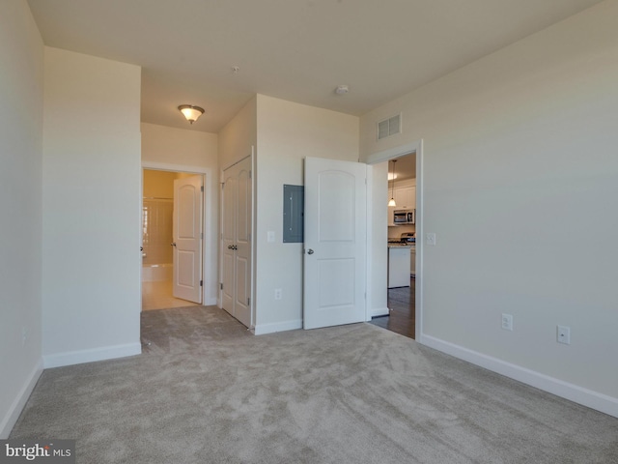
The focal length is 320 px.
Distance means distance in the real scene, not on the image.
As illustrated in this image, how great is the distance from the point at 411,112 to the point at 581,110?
1564 millimetres

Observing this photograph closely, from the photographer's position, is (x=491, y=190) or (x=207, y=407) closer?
(x=207, y=407)

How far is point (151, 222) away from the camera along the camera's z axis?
773 centimetres

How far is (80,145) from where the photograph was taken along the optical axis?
9.07ft

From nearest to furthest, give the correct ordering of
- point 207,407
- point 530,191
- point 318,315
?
1. point 207,407
2. point 530,191
3. point 318,315

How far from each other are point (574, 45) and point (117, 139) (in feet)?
12.1

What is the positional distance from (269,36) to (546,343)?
3.14m

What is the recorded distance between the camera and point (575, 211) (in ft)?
7.29

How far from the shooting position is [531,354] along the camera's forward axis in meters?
2.44

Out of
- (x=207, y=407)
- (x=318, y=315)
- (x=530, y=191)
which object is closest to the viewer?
(x=207, y=407)

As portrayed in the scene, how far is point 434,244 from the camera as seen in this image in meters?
3.21

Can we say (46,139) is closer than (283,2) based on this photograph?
No

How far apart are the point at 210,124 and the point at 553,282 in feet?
14.3

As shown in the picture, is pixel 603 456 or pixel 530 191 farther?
pixel 530 191

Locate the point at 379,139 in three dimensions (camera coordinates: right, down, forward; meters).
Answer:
(0.88, -1.14, 3.95)

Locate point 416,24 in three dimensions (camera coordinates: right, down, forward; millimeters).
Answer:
(794, -1528, 2361)

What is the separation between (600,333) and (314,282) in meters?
2.51

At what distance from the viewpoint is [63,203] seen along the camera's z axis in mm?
2709

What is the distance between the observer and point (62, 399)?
2160 mm

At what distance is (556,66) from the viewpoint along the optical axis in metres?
2.33

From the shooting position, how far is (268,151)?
367 cm

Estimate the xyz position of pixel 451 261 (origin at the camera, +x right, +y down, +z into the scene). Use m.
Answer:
(1.36, 0.28, 3.05)

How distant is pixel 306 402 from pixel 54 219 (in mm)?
2507
